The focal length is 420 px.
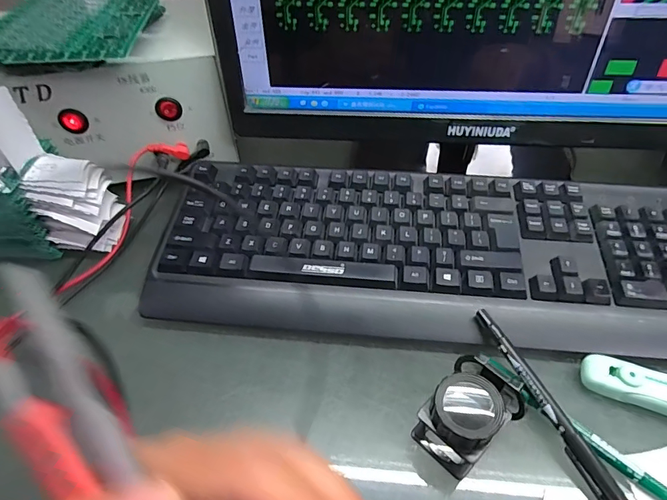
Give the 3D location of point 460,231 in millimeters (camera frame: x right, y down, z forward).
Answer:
(104, -14, 341)

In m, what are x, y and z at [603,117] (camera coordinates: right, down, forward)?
(0.229, -0.111, 0.359)

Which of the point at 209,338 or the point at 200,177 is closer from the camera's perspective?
the point at 209,338

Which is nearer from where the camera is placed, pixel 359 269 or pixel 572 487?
pixel 572 487

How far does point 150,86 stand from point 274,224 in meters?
0.167

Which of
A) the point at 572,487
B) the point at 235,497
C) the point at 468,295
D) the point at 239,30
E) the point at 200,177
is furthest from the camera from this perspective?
the point at 200,177

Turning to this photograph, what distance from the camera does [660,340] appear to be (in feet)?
0.963

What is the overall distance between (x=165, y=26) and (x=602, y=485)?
0.517 metres

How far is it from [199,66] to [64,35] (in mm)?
99

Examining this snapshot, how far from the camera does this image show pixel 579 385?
0.937 feet

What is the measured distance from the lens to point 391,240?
0.338 m

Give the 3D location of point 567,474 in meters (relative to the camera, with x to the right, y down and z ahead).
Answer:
(0.146, 0.140, 0.249)

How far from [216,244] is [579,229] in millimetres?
295

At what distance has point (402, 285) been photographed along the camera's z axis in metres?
0.317

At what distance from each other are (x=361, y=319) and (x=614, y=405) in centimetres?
18.3

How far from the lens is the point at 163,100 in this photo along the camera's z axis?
0.396 metres

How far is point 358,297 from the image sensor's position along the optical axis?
1.038ft

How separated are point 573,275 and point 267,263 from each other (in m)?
0.234

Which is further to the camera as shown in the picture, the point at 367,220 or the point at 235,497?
the point at 367,220

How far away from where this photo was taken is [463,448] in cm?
22.4

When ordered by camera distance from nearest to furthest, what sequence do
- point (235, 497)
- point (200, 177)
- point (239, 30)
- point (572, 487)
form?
point (235, 497) < point (572, 487) < point (239, 30) < point (200, 177)

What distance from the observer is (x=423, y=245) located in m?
0.334

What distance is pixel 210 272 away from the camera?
33.2cm
